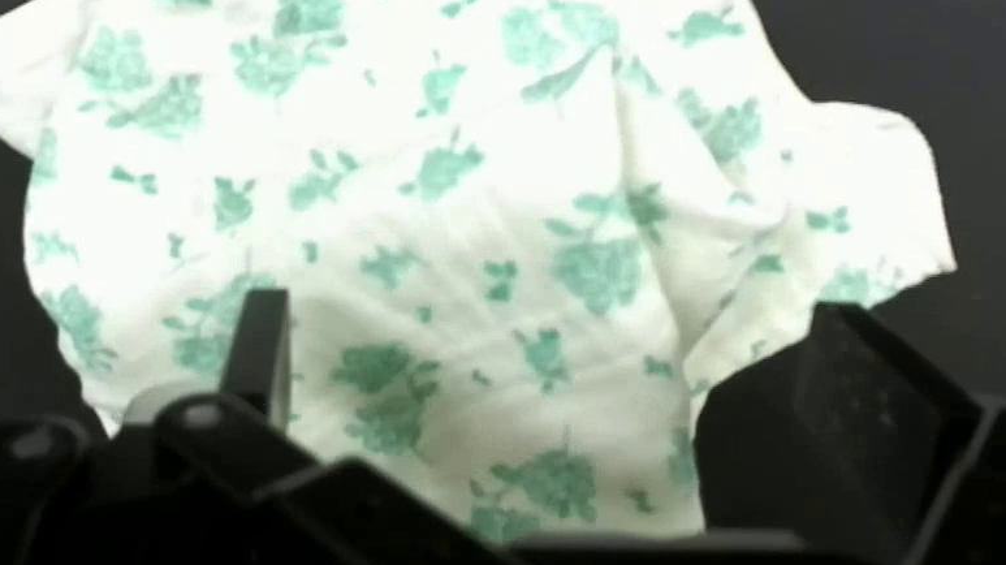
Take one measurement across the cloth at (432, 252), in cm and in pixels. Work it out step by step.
Real span ≈ 17.7 cm
Opposite edges: (23, 219), (901, 290)
Apparent span = √((901 - 23)² + (290 - 219)²) = 881 px
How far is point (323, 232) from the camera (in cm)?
17.1
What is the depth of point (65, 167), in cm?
18.8
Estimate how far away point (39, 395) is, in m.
0.236
